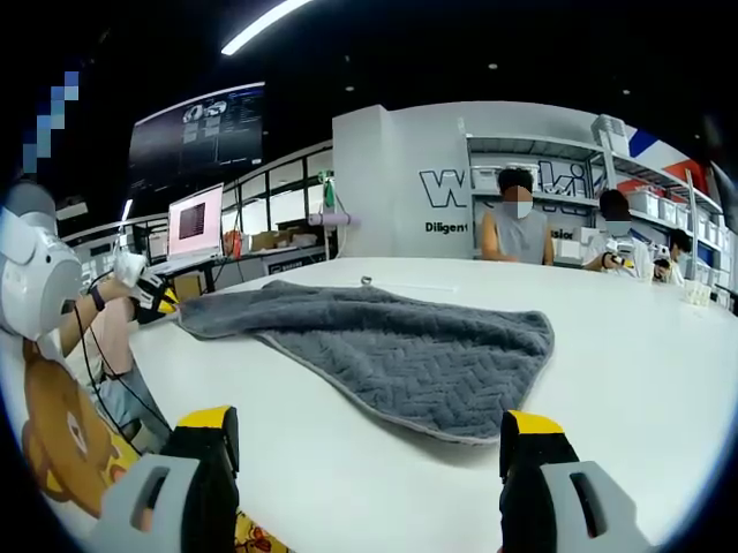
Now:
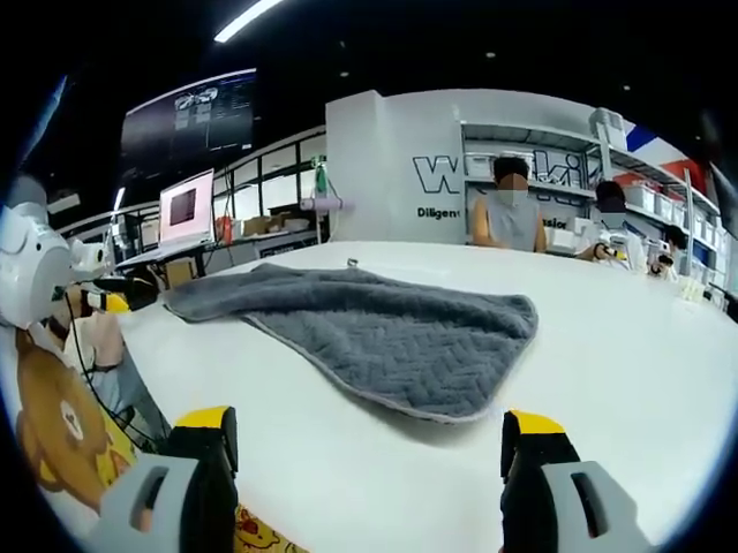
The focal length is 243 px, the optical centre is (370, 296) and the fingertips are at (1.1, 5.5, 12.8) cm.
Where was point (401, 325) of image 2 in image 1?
[421, 346]
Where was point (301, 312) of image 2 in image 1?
[317, 332]
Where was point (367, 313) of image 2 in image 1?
[385, 334]
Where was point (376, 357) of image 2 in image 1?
[398, 379]
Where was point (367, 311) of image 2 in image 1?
[385, 331]
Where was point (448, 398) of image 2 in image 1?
[473, 420]
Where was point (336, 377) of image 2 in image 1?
[359, 400]
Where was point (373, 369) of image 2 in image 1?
[396, 392]
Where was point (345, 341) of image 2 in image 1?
[365, 363]
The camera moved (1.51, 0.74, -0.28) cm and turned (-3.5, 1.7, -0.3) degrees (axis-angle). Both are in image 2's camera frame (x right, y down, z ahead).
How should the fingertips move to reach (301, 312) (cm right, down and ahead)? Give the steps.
Same point in image 1: (317, 332)
Lens distortion: small
Without the rotation = (317, 332) rotated by (3.5, -1.7, 0.3) degrees = (310, 317)
Shift in x = 310 - 301 = 9 px, too small to triangulate
Estimated depth: about 35.2 cm
Right of the camera: about -10.3 cm
Down from the camera: about 2.4 cm
From the fingertips = (right, down, depth) - fingertips = (-10.3, 2.4, 35.2) - (1.1, 5.5, 12.8) = (-11.4, -3.1, 22.4) cm
Would closing now pinch that exact spot? no
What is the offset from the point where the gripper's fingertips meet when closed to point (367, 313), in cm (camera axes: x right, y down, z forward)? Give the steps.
Same point in image 1: (385, 334)
Lens distortion: small
Without the rotation = (385, 334) rotated by (3.5, -1.7, 0.3) degrees = (378, 319)
Shift in x = 378 - 367 = 11 px
Pixels from centre = 378 - 370 = 8 px
Depth = (focal length * move right - pixels from centre * move ahead) / shift = (243 * 1.51 - 8 * (-0.28)) / 11 = (366.93 - (-2.24)) / 11 = 369.17 / 11 = 33.6 cm
Right of the camera = (x - centre x) * depth / focal length = (367 - 370) * 33.6 / 243 = -0.4 cm
Down from the camera = (y - centre y) * depth / focal length = (313 - 296) * 33.6 / 243 = 2.4 cm
From the fingertips = (right, down, depth) - fingertips = (-0.4, 2.4, 33.6) - (1.1, 5.5, 12.8) = (-1.5, -3.1, 20.8) cm
Would closing now pinch that exact spot? no
